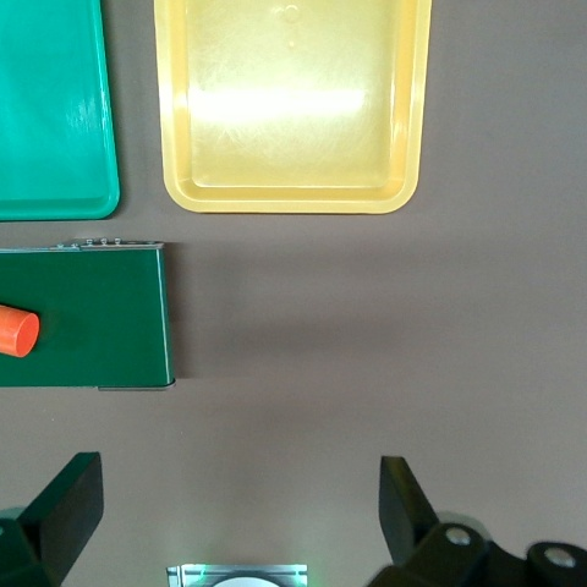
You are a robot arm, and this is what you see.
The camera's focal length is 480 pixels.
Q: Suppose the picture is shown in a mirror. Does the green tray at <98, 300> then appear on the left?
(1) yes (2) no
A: 2
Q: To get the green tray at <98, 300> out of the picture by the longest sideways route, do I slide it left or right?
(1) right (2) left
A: 1
